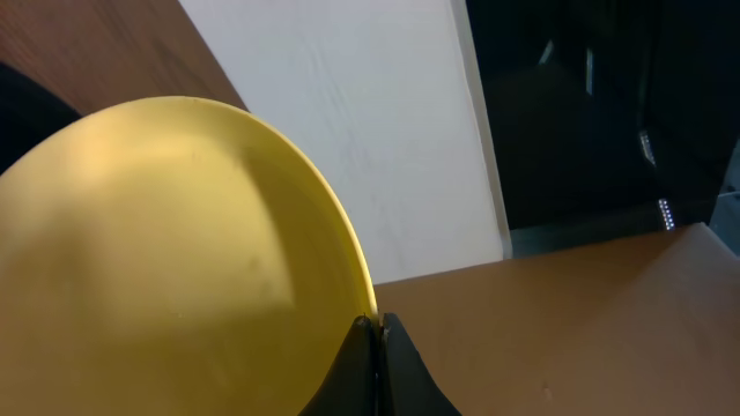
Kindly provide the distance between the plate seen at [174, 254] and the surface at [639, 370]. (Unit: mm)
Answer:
777
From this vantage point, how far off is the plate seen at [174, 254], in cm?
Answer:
14.5
